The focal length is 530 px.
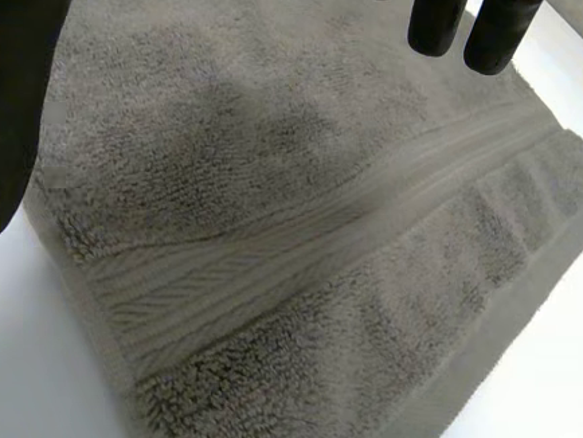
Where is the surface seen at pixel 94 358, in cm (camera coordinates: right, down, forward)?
(-5.4, 3.8, 14.5)

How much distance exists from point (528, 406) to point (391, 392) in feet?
0.264

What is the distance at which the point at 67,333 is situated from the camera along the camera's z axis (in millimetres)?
144

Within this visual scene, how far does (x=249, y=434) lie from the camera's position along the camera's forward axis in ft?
0.500

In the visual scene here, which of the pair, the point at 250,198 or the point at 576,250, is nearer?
the point at 250,198

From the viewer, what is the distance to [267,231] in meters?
0.197

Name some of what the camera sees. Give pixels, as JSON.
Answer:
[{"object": "woven band", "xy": [308, 255]}]

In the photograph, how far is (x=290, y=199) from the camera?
0.213 m

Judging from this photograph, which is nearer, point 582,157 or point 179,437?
point 179,437

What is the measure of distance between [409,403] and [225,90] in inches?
5.66

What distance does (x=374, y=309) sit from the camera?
204 millimetres

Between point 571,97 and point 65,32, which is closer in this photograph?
point 65,32

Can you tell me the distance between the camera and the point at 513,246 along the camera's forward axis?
0.282 metres

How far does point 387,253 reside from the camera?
0.740 feet

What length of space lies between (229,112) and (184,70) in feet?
0.084

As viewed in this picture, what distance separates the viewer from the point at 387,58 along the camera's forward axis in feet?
1.048

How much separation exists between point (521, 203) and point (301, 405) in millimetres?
204

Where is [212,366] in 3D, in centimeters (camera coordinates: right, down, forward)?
(-2.3, 4.3, 15.6)
